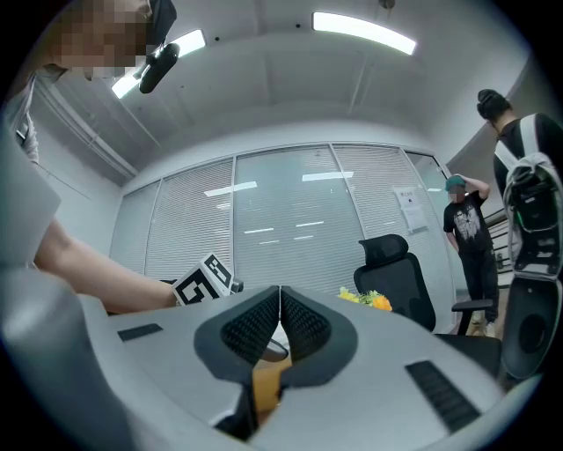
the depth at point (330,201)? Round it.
~44 in
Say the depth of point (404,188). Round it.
~44 in
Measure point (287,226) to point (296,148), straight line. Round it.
~36 in
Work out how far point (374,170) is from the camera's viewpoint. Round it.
~48 in
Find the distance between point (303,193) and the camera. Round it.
~46 in
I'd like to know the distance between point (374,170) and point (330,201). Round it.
~27 in
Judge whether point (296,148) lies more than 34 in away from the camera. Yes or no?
yes
